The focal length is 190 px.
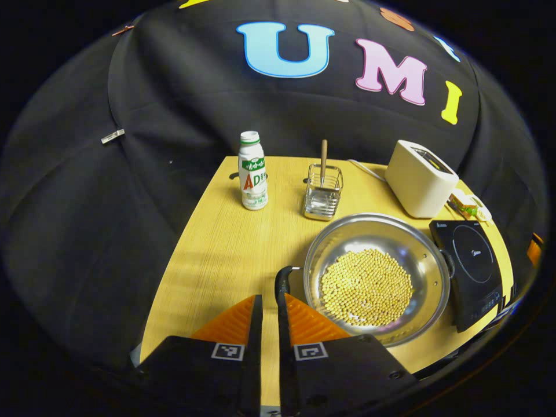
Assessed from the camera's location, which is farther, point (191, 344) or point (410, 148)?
point (410, 148)

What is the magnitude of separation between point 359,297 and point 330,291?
0.06 meters

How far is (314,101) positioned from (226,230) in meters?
0.58

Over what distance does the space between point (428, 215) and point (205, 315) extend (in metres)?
0.59

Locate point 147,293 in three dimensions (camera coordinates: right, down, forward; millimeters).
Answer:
(-544, 408, 558)

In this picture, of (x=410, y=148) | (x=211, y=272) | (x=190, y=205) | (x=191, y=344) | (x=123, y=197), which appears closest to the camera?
(x=191, y=344)

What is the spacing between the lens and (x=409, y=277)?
27.8 cm

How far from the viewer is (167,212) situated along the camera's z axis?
2.422 feet

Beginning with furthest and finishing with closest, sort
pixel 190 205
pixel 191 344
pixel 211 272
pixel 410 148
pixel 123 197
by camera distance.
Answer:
pixel 190 205 > pixel 123 197 > pixel 410 148 > pixel 211 272 > pixel 191 344

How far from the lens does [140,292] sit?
52.6cm

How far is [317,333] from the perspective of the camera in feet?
0.27

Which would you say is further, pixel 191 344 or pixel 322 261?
pixel 322 261

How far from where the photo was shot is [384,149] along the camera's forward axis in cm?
68.0

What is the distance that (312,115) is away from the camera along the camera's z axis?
59.7 cm

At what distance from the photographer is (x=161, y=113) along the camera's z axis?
497 millimetres

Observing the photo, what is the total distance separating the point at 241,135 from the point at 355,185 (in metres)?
0.38

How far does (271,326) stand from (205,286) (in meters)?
0.14

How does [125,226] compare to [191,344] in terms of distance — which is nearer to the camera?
[191,344]

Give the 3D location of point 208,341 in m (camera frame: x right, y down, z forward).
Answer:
(-0.034, 0.077, 0.065)

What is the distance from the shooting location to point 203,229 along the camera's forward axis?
378mm

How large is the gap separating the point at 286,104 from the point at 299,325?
68.9 cm

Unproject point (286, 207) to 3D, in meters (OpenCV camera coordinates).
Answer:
(0.020, -0.002, 0.445)

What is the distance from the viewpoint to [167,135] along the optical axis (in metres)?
0.56
